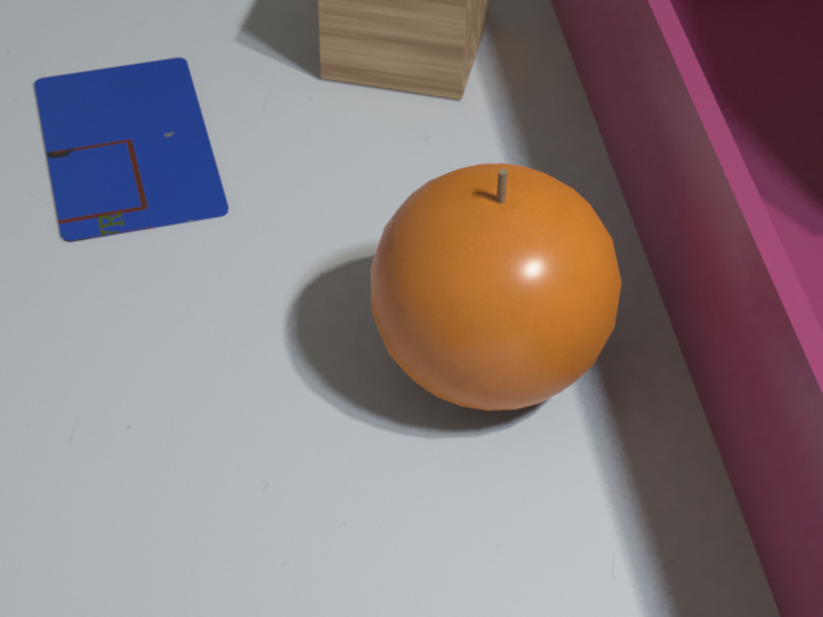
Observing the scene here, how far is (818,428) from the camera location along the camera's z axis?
380mm

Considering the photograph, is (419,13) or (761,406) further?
(419,13)

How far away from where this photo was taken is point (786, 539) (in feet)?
1.347

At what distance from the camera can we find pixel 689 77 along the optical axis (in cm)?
45.7

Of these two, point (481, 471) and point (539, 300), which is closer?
point (539, 300)

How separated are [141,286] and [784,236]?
0.203 m

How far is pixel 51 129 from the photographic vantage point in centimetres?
55.3

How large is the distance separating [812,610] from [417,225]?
14.2 centimetres

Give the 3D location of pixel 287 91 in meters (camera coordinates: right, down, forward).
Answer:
(-0.043, -0.076, 0.570)

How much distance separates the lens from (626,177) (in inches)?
20.80

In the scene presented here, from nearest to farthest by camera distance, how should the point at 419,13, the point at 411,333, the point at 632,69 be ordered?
the point at 411,333
the point at 632,69
the point at 419,13

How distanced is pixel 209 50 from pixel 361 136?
73 millimetres

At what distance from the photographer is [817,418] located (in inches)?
14.96

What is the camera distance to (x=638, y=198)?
51.6cm

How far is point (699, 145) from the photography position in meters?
0.448

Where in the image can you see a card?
(128, 149)

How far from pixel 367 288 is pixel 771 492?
146 mm

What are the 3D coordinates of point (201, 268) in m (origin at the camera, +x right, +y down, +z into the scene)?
(-0.066, -0.012, 0.508)
